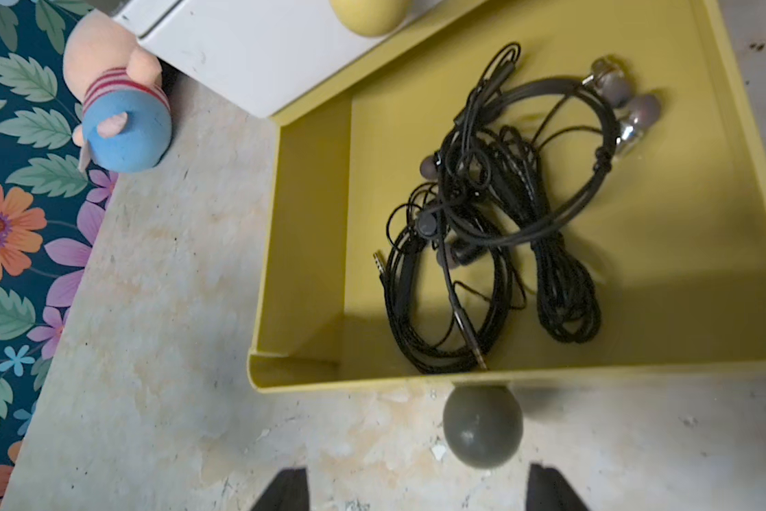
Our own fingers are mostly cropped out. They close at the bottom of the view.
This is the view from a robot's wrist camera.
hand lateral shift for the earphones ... 41 mm to the right.
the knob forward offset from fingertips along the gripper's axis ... 49 mm.
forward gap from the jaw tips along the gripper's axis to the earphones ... 135 mm.
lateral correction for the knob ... Right.
